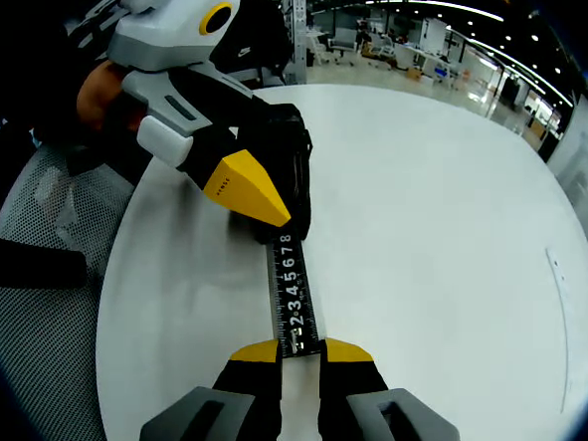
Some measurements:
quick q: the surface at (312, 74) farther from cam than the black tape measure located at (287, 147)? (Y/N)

Y

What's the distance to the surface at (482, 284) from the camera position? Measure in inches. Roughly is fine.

5in

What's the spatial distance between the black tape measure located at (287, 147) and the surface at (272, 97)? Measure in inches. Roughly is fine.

12in

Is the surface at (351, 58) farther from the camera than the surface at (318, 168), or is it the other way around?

the surface at (351, 58)

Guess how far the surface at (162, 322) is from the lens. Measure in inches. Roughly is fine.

5in

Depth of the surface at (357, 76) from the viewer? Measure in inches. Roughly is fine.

102in

